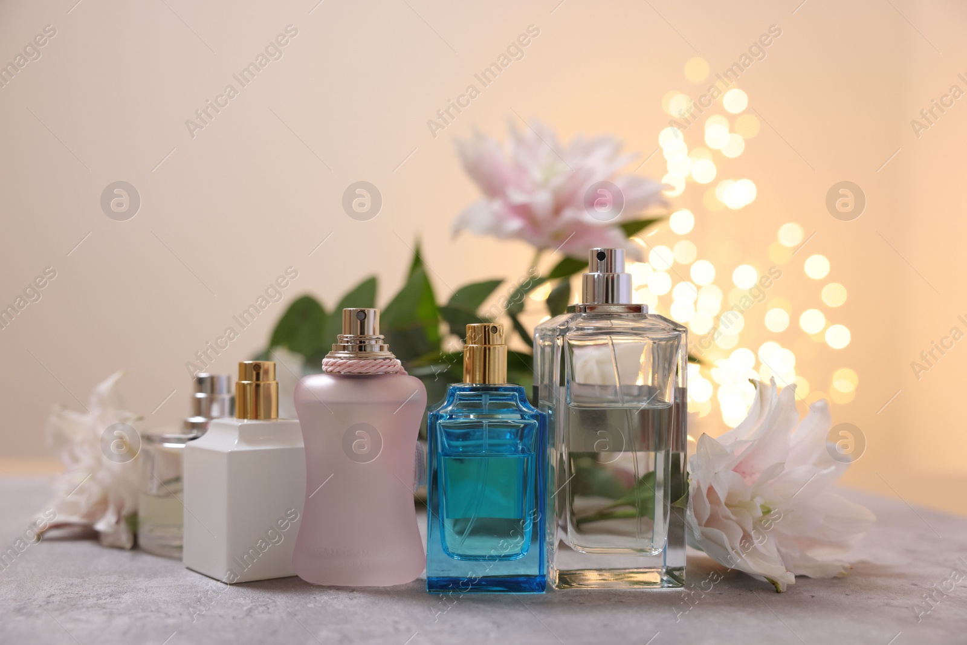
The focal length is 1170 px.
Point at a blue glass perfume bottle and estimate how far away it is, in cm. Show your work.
Location: (486, 479)
Endpoints: (486, 324), (486, 591)
Apparent size = 591 - 324 = 267 px
True size ≈ 10.3 cm
Distance = focal length * true size / apparent size = 1170 * 10.3 / 267 = 45.1 cm
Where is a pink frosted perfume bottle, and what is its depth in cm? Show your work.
Location: (360, 463)
Endpoints: (358, 585), (362, 309)
Apparent size = sqrt((362 - 358)^2 + (585 - 309)^2) = 276 px
True size ≈ 10.8 cm
Distance = focal length * true size / apparent size = 1170 * 10.8 / 276 = 45.8 cm
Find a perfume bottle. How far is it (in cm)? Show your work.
Location: (615, 434)
Endpoints: (607, 248), (621, 585)
Apparent size = sqrt((621 - 607)^2 + (585 - 248)^2) = 337 px
True size ≈ 13.2 cm
Distance = focal length * true size / apparent size = 1170 * 13.2 / 337 = 45.8 cm
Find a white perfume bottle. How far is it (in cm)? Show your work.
Location: (246, 486)
Endpoints: (232, 581), (261, 361)
Apparent size = sqrt((261 - 232)^2 + (581 - 361)^2) = 222 px
True size ≈ 8.9 cm
Distance = focal length * true size / apparent size = 1170 * 8.9 / 222 = 46.9 cm
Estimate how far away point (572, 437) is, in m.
0.451
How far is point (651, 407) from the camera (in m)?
0.455
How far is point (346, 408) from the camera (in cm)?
45.4
